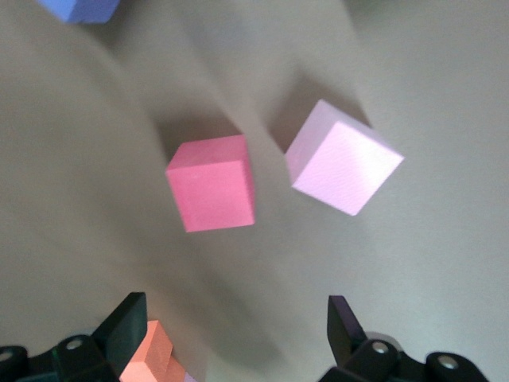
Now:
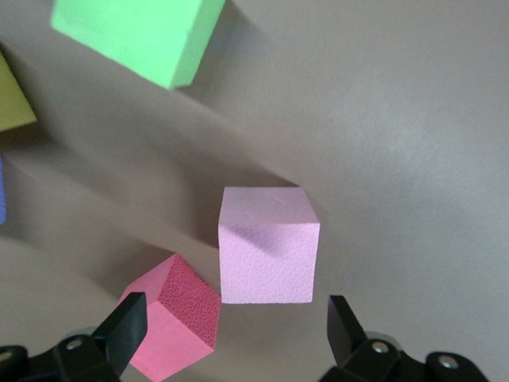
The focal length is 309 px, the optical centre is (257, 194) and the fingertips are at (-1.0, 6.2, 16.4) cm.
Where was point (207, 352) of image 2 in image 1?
[249, 222]
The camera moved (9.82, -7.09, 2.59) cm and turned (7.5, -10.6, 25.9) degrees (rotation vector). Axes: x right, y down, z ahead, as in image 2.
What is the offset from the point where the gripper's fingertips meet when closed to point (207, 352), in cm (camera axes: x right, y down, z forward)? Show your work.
In image 1: (249, 222)
Lens distortion: small
Corrected for the turn = (249, 222) rotated by (-7.5, 10.6, -25.9) degrees = (328, 251)
Disparity in x = 328 - 207 = 121 px
Pixels from centre = 328 - 257 = 71 px
Depth = (focal length * move right - pixels from centre * move ahead) / disparity = (309 * 9.82 - 71 * 2.59) / 121 = (3034.38 - 183.89) / 121 = 2850.49 / 121 = 23.6 cm
Right of the camera = (x - centre x) * depth / focal length = (207 - 257) * 23.6 / 309 = -3.8 cm
Down from the camera = (y - centre y) * depth / focal length = (352 - 194) * 23.6 / 309 = 12.1 cm
Offset = (right, down, depth) - fingertips = (-3.8, 12.1, 23.6) - (-1.0, 6.2, 16.4) = (-2.8, 5.9, 7.2) cm
Would the fingertips close on that exact spot? no
